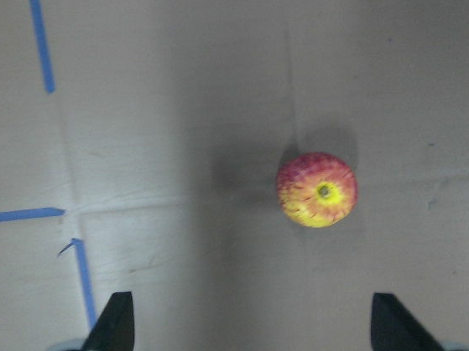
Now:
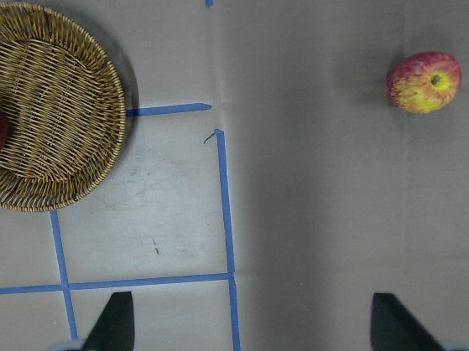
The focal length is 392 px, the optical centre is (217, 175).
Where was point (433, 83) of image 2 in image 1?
[321, 195]
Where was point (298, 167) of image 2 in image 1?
[177, 282]
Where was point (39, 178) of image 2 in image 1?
out of view
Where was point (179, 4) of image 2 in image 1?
[14, 90]
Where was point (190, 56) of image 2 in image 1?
[33, 152]
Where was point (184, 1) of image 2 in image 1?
[21, 86]
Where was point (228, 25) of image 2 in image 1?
[78, 115]
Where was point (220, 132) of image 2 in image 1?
[78, 242]
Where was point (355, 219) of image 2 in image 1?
[252, 340]
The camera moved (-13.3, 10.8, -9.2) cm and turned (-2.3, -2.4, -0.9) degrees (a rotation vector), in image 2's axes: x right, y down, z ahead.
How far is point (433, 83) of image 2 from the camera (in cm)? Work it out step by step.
In image 1: (321, 195)
Lens distortion: small
Without the rotation = (321, 195) rotated by (2.3, 2.4, 0.9) degrees = (338, 181)
Parallax in y = 181 - 83 = 98 px
Pixels from centre = 181 - 175 = 6 px
Depth = (focal length * move down - pixels from centre * move ahead) / parallax = (392 * 10.8 - 6 * (-9.2)) / 98 = (4233.6 - (-55.2)) / 98 = 4288.8 / 98 = 43.8 cm
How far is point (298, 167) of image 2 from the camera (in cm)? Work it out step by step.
In image 1: (177, 282)
Lens distortion: small
Without the rotation = (177, 282) rotated by (2.3, 2.4, 0.9) degrees = (192, 264)
Parallax in x = 192 - 298 = -106 px
Pixels from centre = 192 - 217 = -25 px
Depth = (focal length * move right - pixels from centre * move ahead) / parallax = (392 * (-13.3) - (-25) * (-9.2)) / (-106) = (-5213.6 - 230) / (-106) = -5443.6 / (-106) = 51.4 cm
